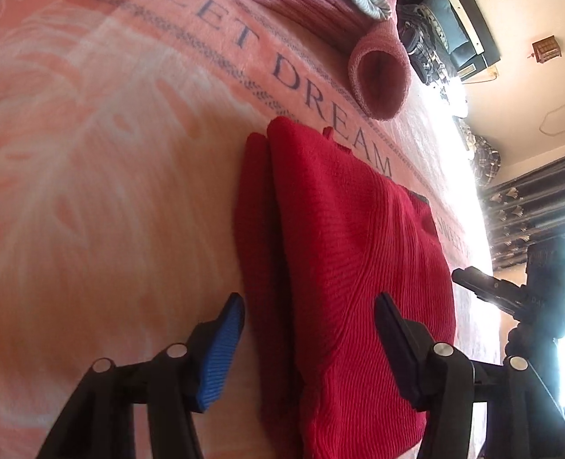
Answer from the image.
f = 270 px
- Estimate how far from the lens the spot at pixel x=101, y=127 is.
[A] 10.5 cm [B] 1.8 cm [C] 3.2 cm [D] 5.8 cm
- [A] 10.5 cm
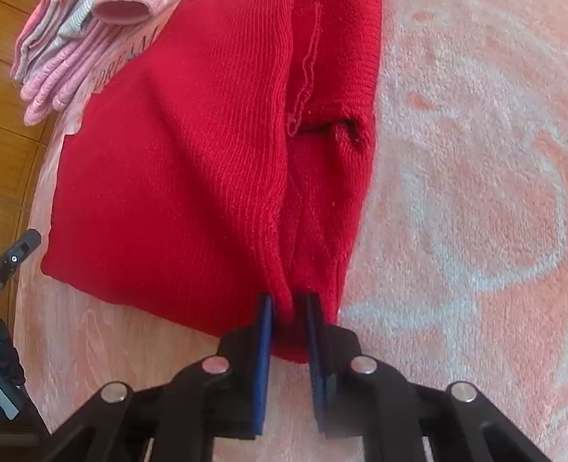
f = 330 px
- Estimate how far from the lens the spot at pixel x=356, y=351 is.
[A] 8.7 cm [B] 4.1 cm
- [A] 8.7 cm
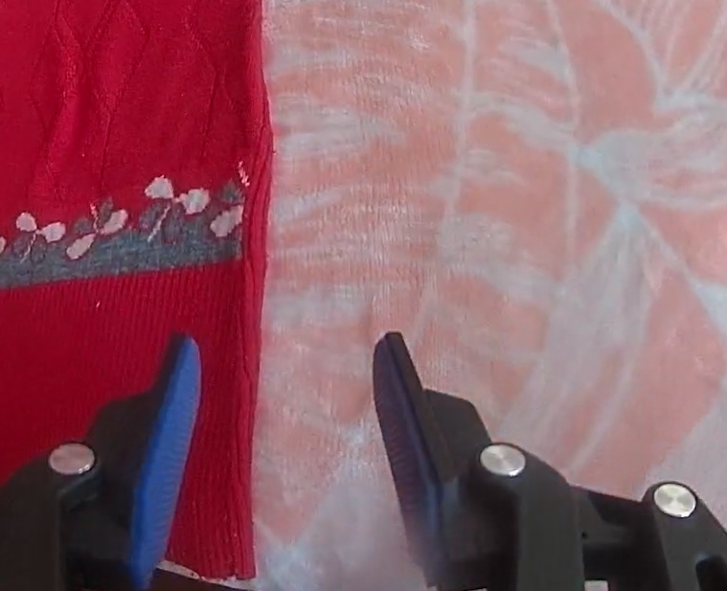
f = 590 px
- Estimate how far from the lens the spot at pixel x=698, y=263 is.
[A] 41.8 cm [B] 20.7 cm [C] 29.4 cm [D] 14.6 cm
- [D] 14.6 cm
